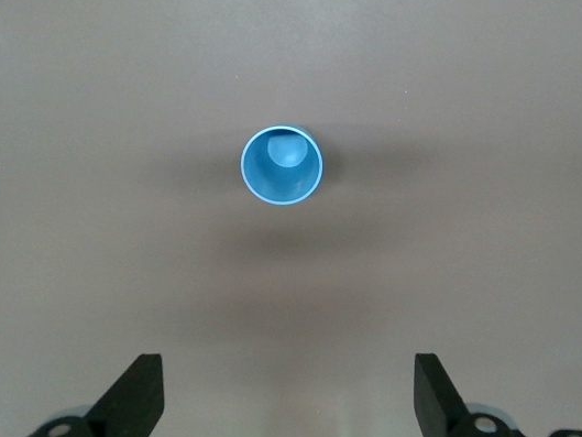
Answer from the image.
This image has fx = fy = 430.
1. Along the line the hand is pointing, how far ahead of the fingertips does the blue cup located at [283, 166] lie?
About 36.1 centimetres
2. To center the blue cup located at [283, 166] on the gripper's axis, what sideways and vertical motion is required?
Left by 3.1 centimetres; up by 7.3 centimetres
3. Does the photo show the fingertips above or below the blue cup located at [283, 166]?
Below
